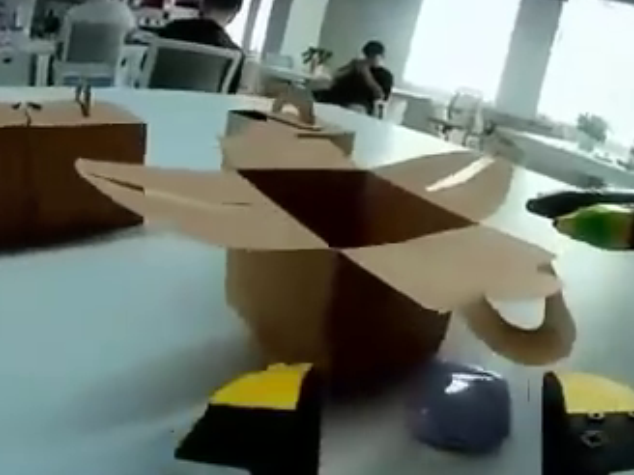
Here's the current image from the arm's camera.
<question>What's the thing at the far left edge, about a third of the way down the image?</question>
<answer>A brown cardboard box</answer>
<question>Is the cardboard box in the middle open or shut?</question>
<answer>The box in the middle is open, with its flaps spread out.</answer>
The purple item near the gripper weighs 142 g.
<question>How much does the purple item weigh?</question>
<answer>The purple item weighs 142 g.</answer>
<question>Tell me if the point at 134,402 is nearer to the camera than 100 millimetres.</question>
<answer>no</answer>
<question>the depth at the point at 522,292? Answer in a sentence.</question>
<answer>The point at 522,292 sits about 136 millimetres away.</answer>
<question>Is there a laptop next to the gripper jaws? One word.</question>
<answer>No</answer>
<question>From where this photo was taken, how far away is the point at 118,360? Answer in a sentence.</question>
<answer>That's 184 millimetres.</answer>
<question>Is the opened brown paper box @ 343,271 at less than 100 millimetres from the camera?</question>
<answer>no</answer>
